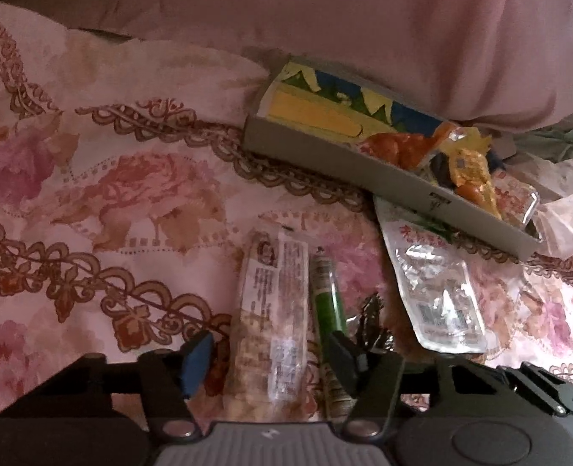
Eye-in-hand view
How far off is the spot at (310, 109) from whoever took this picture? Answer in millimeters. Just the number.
367
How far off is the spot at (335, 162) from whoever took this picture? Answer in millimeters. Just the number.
265
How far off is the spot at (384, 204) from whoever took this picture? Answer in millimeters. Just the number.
281
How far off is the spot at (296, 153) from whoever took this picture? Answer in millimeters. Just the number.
265
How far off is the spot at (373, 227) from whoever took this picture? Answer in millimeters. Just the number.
266
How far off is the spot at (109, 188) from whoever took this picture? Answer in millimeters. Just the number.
212
